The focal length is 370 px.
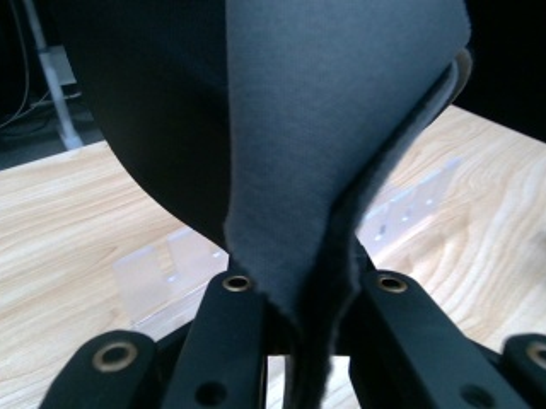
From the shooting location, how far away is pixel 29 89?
1.56 meters

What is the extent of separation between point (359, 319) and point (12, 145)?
1.85 m

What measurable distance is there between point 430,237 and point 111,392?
1.138 feet

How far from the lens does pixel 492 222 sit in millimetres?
374

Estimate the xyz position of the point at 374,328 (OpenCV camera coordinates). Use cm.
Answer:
(1.8, 2.2, 6.6)

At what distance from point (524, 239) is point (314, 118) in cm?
37.7

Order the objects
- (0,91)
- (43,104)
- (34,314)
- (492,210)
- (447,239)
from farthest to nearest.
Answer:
(43,104) > (0,91) > (492,210) > (447,239) > (34,314)

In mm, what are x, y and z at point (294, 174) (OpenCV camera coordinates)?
(4, -6, 69)

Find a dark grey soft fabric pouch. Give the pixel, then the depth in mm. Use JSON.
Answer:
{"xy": [321, 128], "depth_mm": 67}

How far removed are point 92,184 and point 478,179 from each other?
425 millimetres

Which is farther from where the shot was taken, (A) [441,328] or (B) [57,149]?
(B) [57,149]

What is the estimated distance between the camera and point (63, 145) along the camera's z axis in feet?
4.98

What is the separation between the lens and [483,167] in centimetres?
45.0

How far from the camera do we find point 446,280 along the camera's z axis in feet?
1.03

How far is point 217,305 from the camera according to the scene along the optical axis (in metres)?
0.07

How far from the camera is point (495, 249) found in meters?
0.34

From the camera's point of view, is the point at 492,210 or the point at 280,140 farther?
the point at 492,210

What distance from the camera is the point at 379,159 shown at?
2.91 inches
